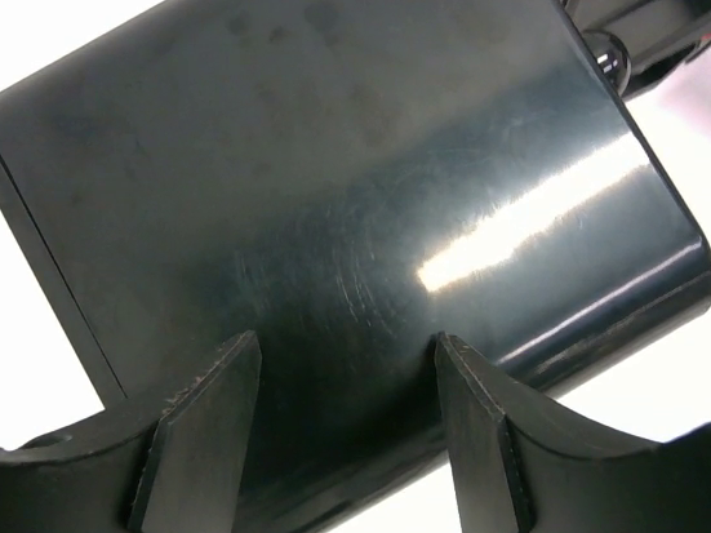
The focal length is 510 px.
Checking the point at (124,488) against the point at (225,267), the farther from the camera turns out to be the point at (225,267).
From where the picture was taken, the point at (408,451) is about 6.2 in away.
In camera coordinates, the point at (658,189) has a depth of 6.1 in.
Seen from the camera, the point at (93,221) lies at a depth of 6.4 in.
